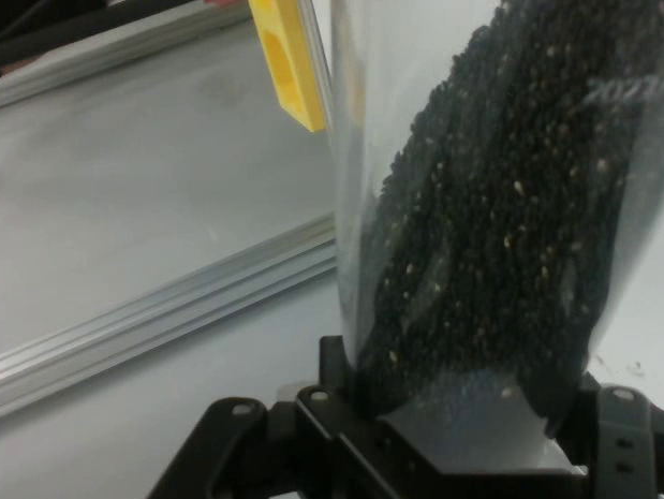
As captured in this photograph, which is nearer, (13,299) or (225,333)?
(225,333)

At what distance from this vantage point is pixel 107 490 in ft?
2.42

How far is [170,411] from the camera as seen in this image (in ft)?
2.67

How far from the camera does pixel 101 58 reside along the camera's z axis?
2.02 meters

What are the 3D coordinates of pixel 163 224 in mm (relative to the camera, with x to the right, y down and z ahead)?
(-308, -45, 1190)

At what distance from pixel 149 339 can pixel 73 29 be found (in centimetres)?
42.7

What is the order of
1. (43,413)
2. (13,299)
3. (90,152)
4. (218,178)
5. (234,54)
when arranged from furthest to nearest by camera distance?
(234,54) → (90,152) → (218,178) → (13,299) → (43,413)

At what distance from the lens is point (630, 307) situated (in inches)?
14.71

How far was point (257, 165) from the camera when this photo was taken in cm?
130.6

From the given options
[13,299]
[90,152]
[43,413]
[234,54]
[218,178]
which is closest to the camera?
[43,413]

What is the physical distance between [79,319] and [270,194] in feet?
1.31

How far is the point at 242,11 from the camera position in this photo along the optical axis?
7.024ft

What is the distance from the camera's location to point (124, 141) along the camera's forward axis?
1515mm

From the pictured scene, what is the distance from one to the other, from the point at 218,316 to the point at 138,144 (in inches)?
28.47

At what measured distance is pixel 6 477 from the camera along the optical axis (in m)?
0.78

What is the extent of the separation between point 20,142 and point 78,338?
0.93m

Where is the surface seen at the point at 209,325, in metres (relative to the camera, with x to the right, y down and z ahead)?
(-0.174, 0.109, 0.923)

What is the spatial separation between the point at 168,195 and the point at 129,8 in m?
0.65

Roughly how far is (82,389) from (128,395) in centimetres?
7.4

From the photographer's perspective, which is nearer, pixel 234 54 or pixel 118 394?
pixel 118 394

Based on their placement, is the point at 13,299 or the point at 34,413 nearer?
the point at 34,413

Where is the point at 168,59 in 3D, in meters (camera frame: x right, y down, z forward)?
(-0.485, -0.566, 1.941)

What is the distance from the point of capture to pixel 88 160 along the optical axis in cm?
146.4
